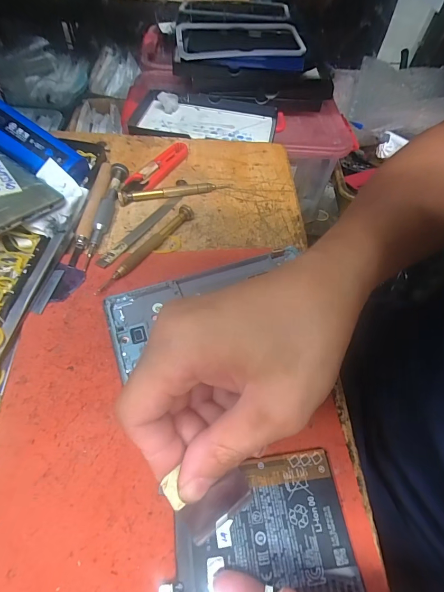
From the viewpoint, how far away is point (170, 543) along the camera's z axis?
165 millimetres

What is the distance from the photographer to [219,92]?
0.443m

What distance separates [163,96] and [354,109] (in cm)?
35.0

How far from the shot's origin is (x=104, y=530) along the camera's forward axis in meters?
0.165

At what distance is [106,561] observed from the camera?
15.8cm

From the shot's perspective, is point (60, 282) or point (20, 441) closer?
point (20, 441)

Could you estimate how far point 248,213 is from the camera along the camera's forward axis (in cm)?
31.1

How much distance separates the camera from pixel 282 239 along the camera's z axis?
295mm

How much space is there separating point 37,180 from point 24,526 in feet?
0.773

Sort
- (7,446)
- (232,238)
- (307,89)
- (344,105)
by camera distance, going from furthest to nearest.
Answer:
(344,105), (307,89), (232,238), (7,446)

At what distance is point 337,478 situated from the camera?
18.6 cm

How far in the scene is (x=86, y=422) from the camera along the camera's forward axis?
0.193 metres

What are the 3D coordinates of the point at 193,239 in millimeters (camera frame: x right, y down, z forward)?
(-25, -50, 289)

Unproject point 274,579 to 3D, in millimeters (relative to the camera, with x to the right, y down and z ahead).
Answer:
(25, 134, 155)

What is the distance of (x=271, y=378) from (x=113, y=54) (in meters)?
0.738

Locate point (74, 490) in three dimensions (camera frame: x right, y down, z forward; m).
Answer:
(-0.078, 0.103, 0.174)

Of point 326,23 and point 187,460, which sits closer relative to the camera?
point 187,460

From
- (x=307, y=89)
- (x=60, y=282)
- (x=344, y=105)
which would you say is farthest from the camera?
(x=344, y=105)

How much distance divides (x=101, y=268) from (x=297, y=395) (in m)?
0.184

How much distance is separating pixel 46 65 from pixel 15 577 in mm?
725

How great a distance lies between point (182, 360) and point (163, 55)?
60.7 cm

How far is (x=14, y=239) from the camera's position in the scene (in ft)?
0.822

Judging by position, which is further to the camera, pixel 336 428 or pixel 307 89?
pixel 307 89
